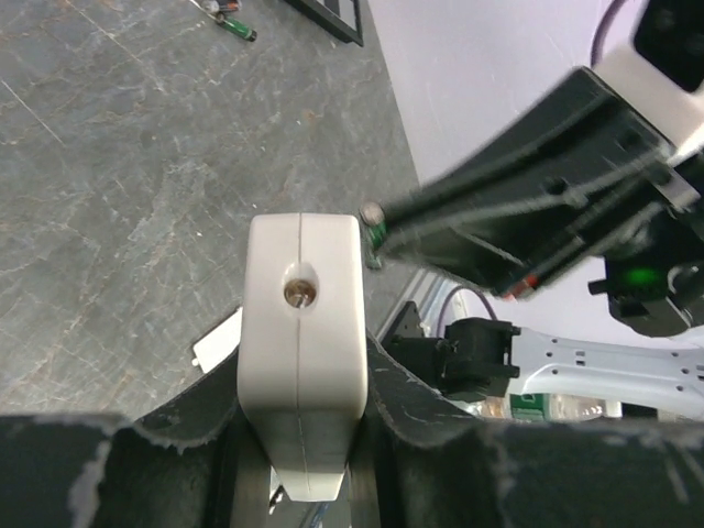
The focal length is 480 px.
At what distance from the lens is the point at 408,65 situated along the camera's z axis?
720 millimetres

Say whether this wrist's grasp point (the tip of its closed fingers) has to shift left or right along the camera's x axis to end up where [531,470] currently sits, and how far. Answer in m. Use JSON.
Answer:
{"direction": "right", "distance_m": 0.027}

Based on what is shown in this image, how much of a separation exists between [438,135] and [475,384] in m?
0.405

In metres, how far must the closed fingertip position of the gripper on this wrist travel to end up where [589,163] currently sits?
0.141

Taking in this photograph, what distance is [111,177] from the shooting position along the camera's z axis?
0.956ft

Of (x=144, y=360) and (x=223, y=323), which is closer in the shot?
(x=144, y=360)

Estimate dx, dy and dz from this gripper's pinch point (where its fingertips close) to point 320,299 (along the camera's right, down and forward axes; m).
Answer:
(0.009, -0.014, -0.076)

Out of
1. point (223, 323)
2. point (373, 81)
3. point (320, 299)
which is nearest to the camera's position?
point (320, 299)

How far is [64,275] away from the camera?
25.9 cm

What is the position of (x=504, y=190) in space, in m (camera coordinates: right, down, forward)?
(0.065, -0.032, 0.210)

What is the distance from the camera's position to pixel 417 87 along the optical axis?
0.732 meters

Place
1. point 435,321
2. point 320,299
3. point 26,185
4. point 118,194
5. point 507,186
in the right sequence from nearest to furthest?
point 320,299 < point 507,186 < point 26,185 < point 118,194 < point 435,321

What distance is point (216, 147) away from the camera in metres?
0.376

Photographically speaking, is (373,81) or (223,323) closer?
(223,323)

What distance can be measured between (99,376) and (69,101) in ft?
0.545

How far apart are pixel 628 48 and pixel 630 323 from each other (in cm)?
18.5

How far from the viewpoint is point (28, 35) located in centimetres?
25.4

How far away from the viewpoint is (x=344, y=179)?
55.8 centimetres

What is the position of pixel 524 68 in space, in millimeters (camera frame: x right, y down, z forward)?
(235, -269, 672)

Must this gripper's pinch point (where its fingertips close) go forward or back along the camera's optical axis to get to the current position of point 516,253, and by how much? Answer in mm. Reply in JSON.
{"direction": "forward", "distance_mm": 90}

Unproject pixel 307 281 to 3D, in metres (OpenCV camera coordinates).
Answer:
(-0.007, 0.003, 0.075)

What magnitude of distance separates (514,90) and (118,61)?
21.80 inches

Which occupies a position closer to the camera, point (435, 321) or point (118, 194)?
point (118, 194)

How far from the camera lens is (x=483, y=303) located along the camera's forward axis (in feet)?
2.891

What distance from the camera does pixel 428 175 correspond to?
794mm

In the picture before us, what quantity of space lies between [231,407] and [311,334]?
24 mm

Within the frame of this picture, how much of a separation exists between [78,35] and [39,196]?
108mm
